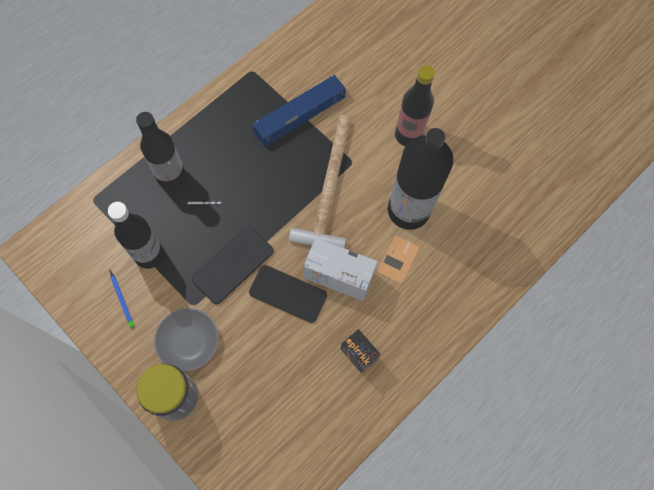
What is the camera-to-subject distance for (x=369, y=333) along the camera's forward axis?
50.38 inches

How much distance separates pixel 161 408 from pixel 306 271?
35.9 cm

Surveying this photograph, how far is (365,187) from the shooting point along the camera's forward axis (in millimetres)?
1380

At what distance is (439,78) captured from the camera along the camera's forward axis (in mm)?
1470

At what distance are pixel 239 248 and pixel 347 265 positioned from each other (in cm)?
22.6

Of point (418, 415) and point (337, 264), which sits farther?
point (418, 415)

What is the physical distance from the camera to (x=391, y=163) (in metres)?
1.399

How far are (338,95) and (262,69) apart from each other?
0.187 metres

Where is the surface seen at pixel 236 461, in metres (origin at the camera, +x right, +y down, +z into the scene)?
(-0.162, 0.388, 1.198)

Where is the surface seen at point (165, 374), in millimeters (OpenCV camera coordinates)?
(-270, 217, 1121)

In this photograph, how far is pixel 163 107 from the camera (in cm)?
240.9

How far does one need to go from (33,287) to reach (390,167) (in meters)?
0.749

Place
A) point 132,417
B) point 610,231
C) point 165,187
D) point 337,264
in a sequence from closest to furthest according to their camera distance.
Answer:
1. point 337,264
2. point 165,187
3. point 132,417
4. point 610,231

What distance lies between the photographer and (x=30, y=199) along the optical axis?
2.281 metres

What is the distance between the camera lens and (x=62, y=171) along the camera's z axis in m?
2.318

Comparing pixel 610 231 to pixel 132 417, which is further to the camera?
pixel 610 231

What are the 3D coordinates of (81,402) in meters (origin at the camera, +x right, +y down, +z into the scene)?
(-0.537, 0.344, 1.463)

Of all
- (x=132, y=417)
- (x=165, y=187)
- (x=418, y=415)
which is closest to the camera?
(x=165, y=187)

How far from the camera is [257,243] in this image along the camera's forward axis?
132.4 centimetres

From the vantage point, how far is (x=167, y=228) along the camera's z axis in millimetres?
1340

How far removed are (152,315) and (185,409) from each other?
21.1 cm

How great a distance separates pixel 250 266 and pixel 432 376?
16.02 inches
